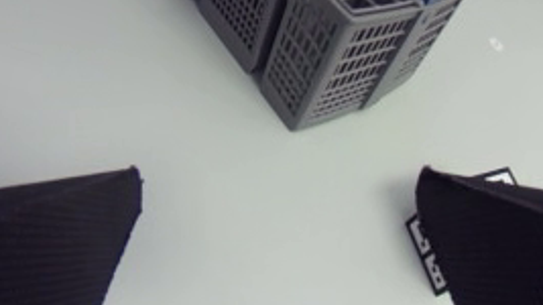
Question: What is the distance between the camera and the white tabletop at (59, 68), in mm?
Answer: 322 millimeters.

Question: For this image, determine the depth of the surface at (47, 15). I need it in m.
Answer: 0.346 meters.

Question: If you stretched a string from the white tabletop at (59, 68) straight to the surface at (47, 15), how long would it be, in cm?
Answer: 6.3 centimeters.

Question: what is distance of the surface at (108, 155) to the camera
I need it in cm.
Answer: 29.6 centimeters.

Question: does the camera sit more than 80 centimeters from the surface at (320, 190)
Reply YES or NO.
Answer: NO.

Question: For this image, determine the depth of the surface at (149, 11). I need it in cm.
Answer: 37.7 centimeters.

